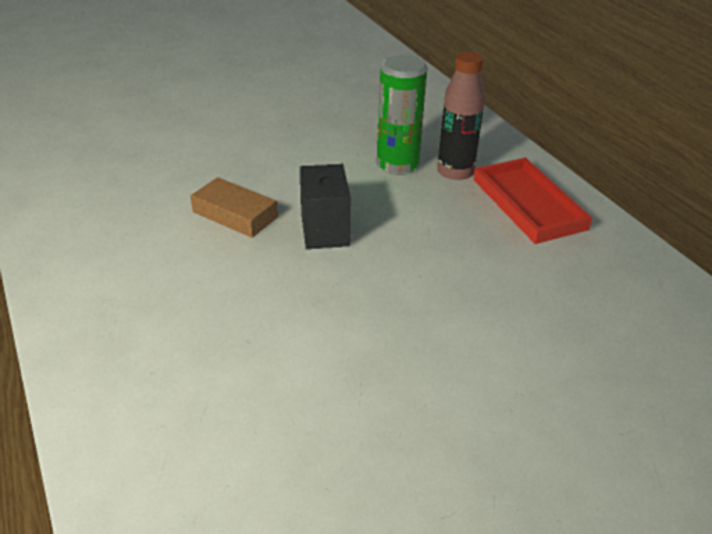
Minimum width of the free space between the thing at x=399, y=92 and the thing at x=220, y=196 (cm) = 15.3 centimeters
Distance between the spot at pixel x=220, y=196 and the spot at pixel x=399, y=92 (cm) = 23.1 centimeters
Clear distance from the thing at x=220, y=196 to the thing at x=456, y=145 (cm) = 21.2 centimeters
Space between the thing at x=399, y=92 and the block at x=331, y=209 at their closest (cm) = 9.4 centimeters
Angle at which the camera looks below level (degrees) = 40 degrees
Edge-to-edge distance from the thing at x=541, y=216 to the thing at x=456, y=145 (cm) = 0.7 centimeters
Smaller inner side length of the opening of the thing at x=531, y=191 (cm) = 5.9 centimeters
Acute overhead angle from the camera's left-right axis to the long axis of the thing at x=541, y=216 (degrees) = 68 degrees
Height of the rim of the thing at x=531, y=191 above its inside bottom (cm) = 1.1 centimeters
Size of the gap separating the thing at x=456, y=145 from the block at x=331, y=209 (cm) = 14.3 centimeters
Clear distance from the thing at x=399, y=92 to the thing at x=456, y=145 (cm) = 2.2 centimeters
